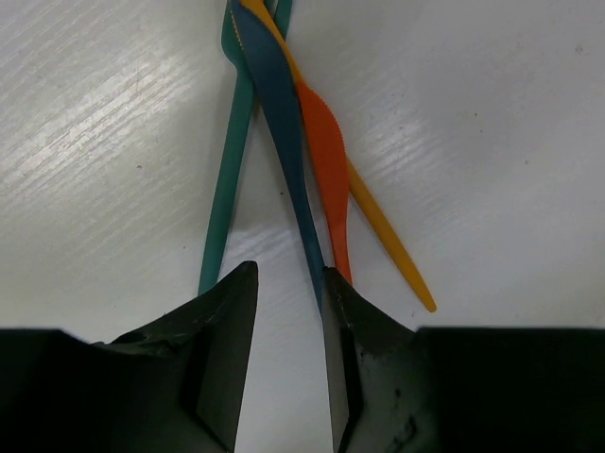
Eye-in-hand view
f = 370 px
Operator: In which lateral direction, left or right, does the teal fork at <227, 171> sit relative to the gripper?
Robot: Left.
Operator: How far away along the pointing direction is the teal fork at <227, 171> from the gripper fingertips?
Robot: Approx. 0.032m.
